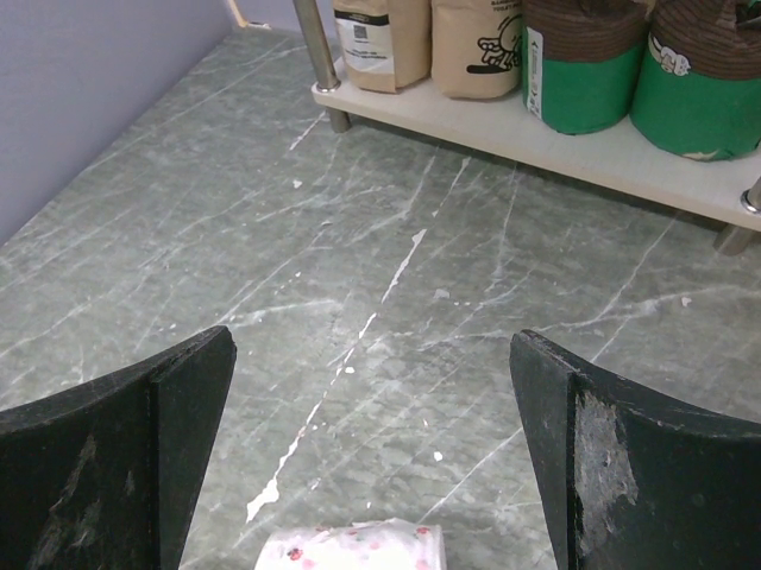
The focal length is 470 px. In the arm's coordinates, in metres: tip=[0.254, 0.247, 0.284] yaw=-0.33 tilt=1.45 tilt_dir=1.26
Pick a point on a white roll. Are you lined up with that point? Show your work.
White roll: at (400, 545)
Where the gripper would land if it went straight down: (444, 482)
Error right in the picture: about -0.024 m
Error up in the picture: about -0.050 m
Picture right, in the arm's axes = (cos(yaw), sin(yaw)) = (cos(-0.33), sin(-0.33)) = (0.946, -0.324)
Picture up, in the arm's axes = (-sin(yaw), cos(yaw)) = (0.324, 0.946)
Move = error right * picture right + error up * picture up = -0.024 * (0.946, -0.324) + (-0.050) * (0.324, 0.946) = (-0.039, -0.040) m
New position = tip + move = (0.254, 0.247) + (-0.039, -0.040) = (0.215, 0.207) m
Length of the move = sqrt((-0.039)^2 + (-0.040)^2) = 0.056 m
Lined up (within 0.02 m)? 0.056 >= 0.02, so no
